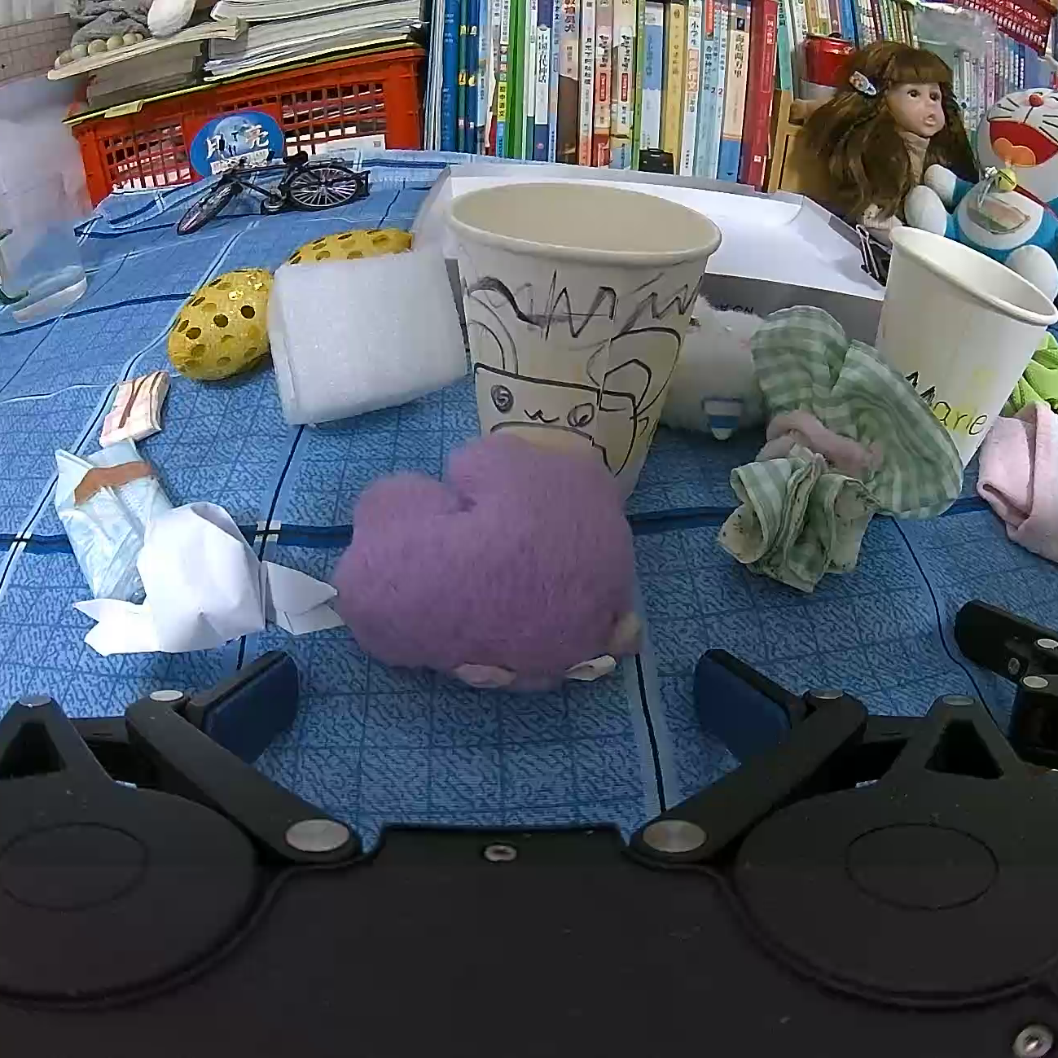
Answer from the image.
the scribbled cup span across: 0.059 m
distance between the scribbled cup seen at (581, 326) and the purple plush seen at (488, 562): 0.059 m
